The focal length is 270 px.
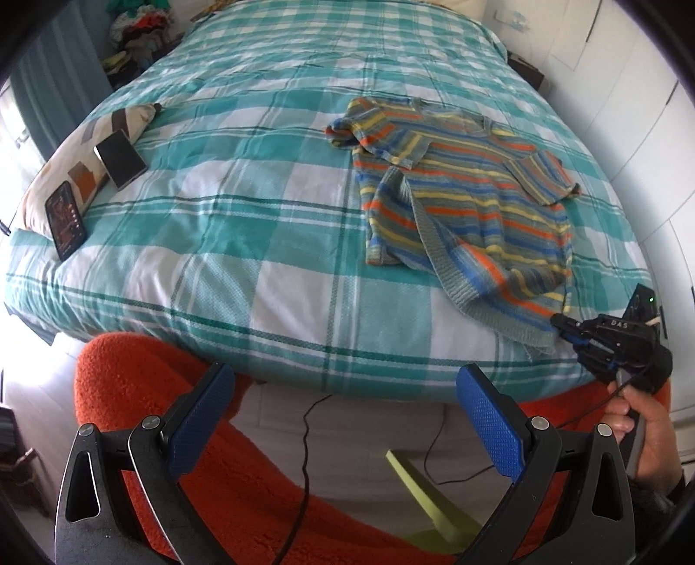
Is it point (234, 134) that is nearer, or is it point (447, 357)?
point (447, 357)

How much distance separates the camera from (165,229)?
293 millimetres

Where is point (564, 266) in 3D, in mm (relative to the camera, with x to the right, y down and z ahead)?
(331, -32, 302)

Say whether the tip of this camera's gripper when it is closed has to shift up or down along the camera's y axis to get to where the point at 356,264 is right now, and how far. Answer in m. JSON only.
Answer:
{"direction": "up", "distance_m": 0.060}

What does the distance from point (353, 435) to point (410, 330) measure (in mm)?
511

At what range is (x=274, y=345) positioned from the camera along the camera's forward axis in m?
0.245

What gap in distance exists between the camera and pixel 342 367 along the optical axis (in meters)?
0.245

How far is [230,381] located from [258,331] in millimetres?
141

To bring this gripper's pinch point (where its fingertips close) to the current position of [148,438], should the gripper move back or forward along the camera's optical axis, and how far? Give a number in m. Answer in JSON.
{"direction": "back", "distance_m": 0.075}

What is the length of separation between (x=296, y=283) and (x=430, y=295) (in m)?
0.139

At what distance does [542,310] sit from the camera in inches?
10.35

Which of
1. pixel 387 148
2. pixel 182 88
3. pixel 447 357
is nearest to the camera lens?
pixel 447 357

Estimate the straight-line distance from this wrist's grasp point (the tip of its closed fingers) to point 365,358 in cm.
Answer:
12.1

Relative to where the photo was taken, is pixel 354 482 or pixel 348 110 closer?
pixel 348 110

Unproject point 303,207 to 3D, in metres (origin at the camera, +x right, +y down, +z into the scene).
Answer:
(-0.050, -0.098, 0.315)

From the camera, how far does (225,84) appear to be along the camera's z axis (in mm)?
477

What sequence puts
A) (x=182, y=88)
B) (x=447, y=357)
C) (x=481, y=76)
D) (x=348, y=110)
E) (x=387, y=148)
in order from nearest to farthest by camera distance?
1. (x=447, y=357)
2. (x=387, y=148)
3. (x=348, y=110)
4. (x=182, y=88)
5. (x=481, y=76)

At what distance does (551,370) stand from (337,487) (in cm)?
59.9

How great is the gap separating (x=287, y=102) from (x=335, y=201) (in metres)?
0.289

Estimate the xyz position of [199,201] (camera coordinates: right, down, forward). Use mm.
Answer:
(-198, -119, 315)

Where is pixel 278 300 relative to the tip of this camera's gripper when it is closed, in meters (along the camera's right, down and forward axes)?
(-0.064, -0.022, 0.125)

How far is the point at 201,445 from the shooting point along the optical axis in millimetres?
75

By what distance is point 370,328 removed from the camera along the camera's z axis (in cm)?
25.2

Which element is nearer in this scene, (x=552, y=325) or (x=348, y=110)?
(x=552, y=325)

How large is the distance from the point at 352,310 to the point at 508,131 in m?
0.544

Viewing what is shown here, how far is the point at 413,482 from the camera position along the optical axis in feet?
1.267

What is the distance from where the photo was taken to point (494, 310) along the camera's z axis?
0.874 feet
